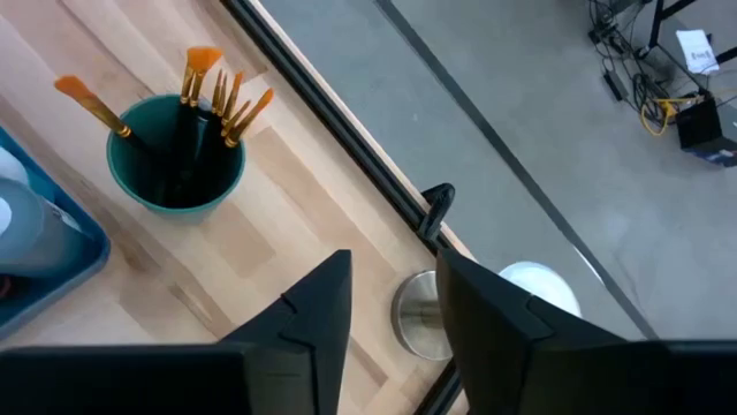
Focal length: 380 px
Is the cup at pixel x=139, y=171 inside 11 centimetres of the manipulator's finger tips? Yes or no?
No

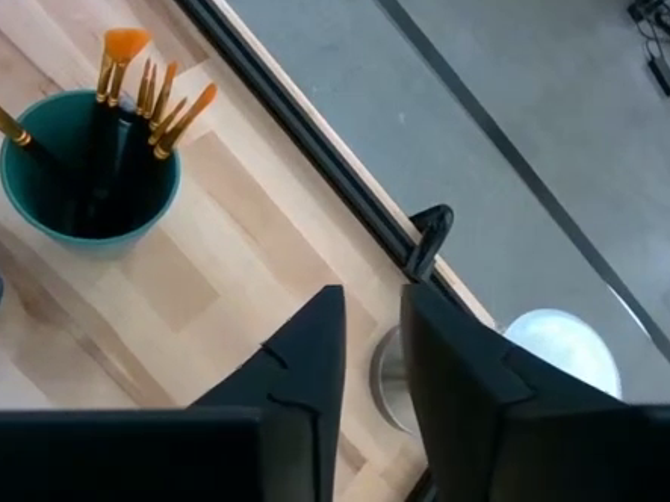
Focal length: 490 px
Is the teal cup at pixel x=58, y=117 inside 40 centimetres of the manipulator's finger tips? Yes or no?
Yes

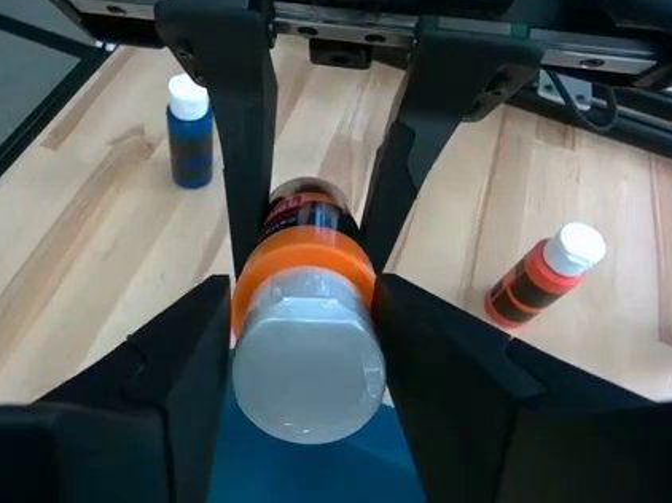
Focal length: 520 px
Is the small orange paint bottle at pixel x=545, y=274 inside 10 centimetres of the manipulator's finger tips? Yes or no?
No

